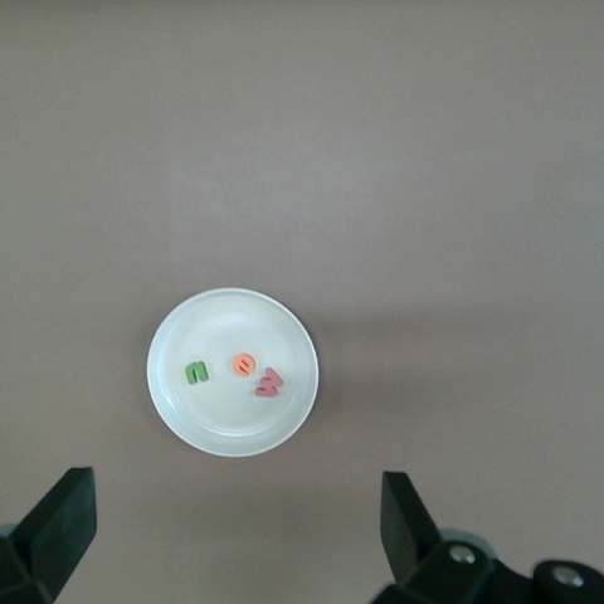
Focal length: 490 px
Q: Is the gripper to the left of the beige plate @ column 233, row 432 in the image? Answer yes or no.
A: No.
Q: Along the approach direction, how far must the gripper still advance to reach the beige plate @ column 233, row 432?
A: 40.7 centimeters.
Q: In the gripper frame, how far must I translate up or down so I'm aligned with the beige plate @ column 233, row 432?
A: Down by 14.2 centimeters.
